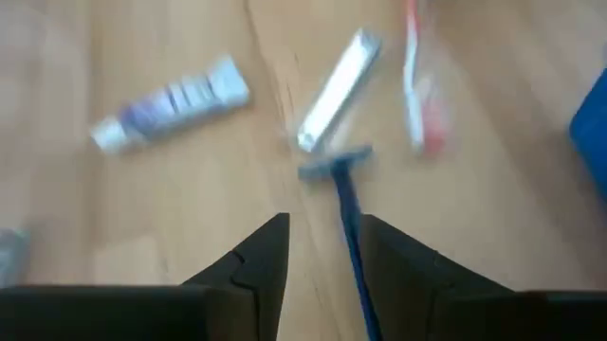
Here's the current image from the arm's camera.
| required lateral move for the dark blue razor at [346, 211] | Right |
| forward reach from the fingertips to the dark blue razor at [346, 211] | 4cm |
